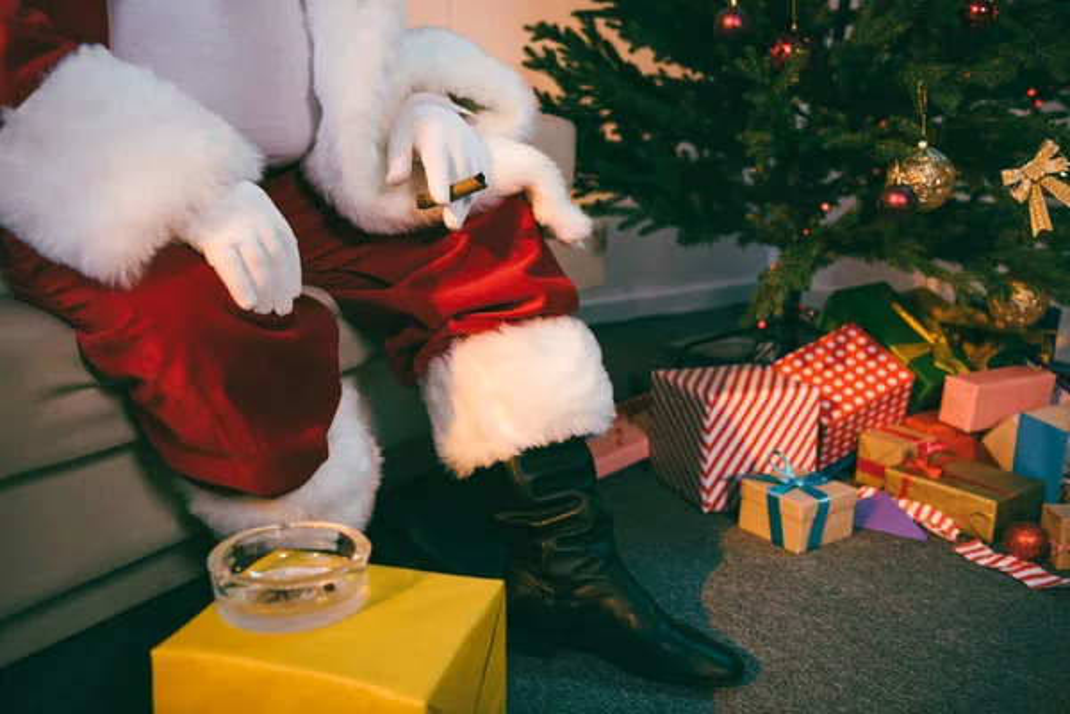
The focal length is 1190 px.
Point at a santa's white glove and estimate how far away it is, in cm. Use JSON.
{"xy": [250, 250], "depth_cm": 120.7}
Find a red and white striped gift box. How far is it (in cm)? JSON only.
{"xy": [728, 429], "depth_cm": 185.5}
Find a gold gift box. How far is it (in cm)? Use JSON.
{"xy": [969, 493], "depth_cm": 179.2}
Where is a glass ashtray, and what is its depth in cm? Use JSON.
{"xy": [289, 577], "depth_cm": 115.1}
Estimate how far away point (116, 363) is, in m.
1.236
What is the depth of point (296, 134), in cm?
144.7
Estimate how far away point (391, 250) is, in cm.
149.4
